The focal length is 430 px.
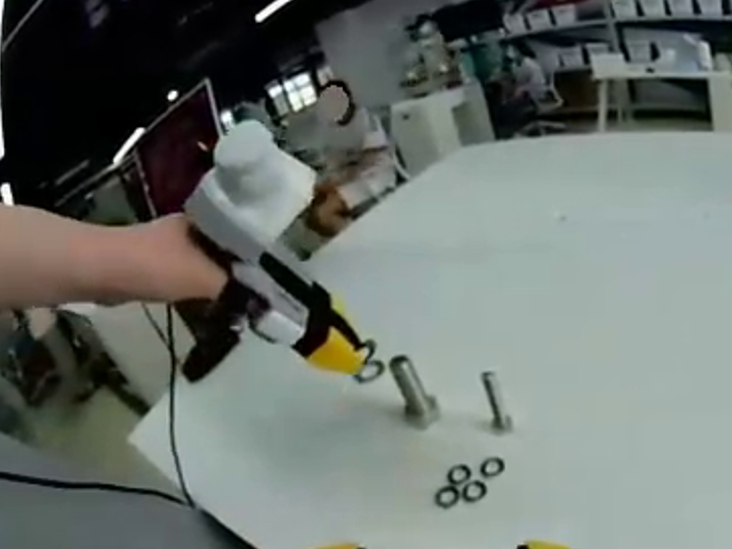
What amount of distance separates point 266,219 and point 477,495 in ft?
0.794

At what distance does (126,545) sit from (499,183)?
0.902m

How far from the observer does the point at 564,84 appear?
435.3cm

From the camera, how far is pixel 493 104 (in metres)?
3.984

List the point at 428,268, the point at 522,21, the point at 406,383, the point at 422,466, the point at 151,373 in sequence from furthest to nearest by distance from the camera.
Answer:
the point at 522,21 → the point at 151,373 → the point at 428,268 → the point at 406,383 → the point at 422,466

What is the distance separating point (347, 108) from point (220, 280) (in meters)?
2.213

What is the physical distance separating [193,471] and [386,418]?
0.797ft

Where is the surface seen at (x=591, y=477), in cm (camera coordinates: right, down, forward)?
(15.6, 13.7, 24.4)

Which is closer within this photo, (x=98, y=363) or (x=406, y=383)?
(x=406, y=383)

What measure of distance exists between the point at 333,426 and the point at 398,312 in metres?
0.189

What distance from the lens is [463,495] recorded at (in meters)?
0.278

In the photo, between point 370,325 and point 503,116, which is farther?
point 503,116

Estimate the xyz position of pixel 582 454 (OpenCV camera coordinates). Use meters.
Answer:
(0.157, 0.127, 0.263)

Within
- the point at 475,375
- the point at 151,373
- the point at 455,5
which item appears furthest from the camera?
the point at 455,5

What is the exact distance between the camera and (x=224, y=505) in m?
0.365

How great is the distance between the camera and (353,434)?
1.257 ft

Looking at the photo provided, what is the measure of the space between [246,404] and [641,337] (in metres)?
0.454

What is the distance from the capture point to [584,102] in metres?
4.225

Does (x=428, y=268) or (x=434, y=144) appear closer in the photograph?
(x=428, y=268)

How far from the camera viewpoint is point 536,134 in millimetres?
4204

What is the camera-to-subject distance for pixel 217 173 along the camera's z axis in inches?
10.18

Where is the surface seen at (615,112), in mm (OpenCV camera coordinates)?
(2757, -2041, 4151)

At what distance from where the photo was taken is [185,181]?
87.0 centimetres
